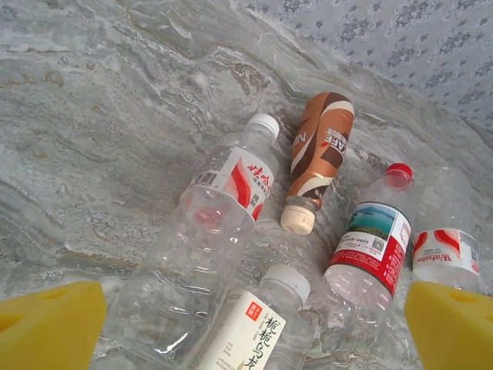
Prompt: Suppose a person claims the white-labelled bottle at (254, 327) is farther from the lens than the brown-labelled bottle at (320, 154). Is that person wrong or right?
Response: Wrong

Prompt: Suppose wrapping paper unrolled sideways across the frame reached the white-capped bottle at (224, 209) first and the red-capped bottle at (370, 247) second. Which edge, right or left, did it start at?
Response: Left

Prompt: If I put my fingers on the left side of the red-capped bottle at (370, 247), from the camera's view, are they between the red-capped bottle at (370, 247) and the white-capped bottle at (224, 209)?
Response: Yes

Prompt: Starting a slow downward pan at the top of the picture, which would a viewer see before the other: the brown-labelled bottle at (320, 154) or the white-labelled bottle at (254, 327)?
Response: The brown-labelled bottle

